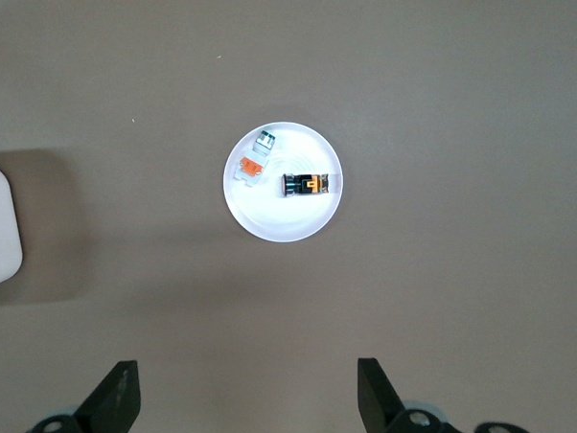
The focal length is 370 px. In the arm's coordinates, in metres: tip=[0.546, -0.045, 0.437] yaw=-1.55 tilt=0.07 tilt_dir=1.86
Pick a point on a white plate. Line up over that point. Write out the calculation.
White plate: at (275, 217)
Spot straight below the gripper: (280, 232)
Error right in the image ≈ -0.009 m
Error up in the image ≈ 0.023 m
Image right, in the arm's axes = (cos(yaw), sin(yaw)) = (cos(-1.55), sin(-1.55)) = (0.021, -1.000)
Image up, in the arm's axes = (-sin(yaw), cos(yaw)) = (1.000, 0.021)
Move = error right × image right + error up × image up = -0.009 × (0.021, -1.000) + 0.023 × (1.000, 0.021) = (0.023, 0.009) m
Target = tip + move = (0.546, -0.045) + (0.023, 0.009) = (0.569, -0.036) m
Length of the move = √(0.023² + 0.009²) = 0.025 m
Already lined up (within 0.02 m)? 0.025 ≥ 0.02, so no
